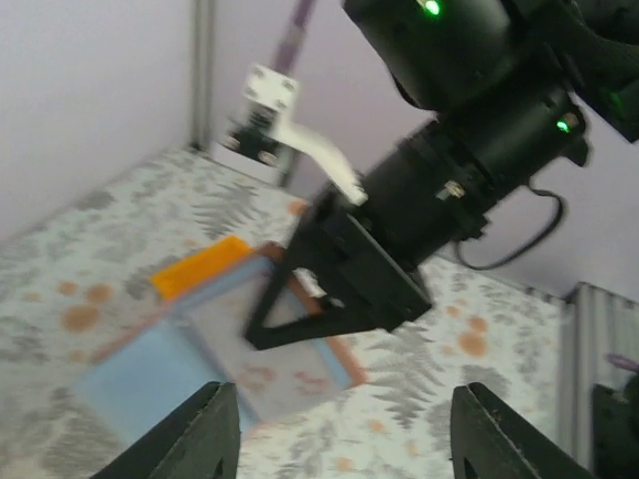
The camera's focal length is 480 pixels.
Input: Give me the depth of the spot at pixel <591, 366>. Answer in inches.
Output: Approximately 24.3 inches.
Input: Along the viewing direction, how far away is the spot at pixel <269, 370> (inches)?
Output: Approximately 11.0 inches.
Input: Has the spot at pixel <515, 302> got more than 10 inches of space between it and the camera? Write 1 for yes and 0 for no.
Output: 1
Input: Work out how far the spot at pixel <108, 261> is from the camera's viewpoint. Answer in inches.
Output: Approximately 24.9 inches.
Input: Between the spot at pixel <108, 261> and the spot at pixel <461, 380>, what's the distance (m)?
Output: Approximately 0.475 meters.
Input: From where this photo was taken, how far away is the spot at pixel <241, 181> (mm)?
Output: Approximately 821 millimeters.
